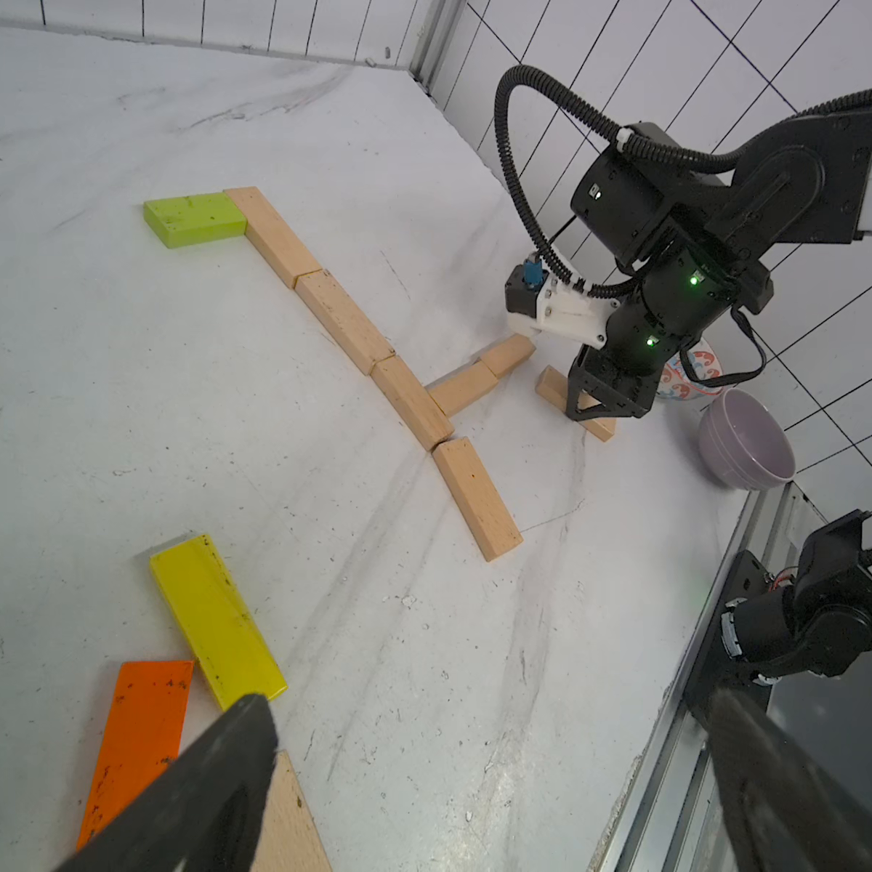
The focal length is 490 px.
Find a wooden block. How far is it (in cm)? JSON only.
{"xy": [459, 464], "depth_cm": 37.1}
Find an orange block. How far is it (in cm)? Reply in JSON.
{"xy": [139, 746], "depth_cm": 20.8}
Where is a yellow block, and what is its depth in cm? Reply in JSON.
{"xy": [241, 670], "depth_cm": 23.9}
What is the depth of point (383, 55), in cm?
67.6
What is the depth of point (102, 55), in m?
0.405
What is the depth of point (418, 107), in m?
0.644
